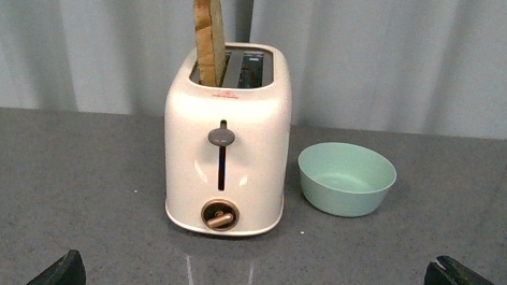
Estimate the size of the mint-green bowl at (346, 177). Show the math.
Real span ≈ 11.4 cm
Opposite edges: (301, 179), (395, 179)
Span in pixels = 395 - 301 = 94 px
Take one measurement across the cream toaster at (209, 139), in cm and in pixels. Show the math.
Real span ≈ 12.0 cm
Opposite edges: (165, 139), (288, 139)
Span in pixels = 288 - 165 = 123 px
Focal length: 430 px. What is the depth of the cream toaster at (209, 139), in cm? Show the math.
Distance from the camera = focal length · real span / span in pixels = 430 · 12.0 / 123 = 42.0 cm
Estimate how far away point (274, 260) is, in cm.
45.1
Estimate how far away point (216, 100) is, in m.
0.40
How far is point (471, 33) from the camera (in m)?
0.64
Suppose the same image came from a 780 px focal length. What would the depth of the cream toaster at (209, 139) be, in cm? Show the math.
Distance from the camera = focal length · real span / span in pixels = 780 · 12.0 / 123 = 76.1 cm
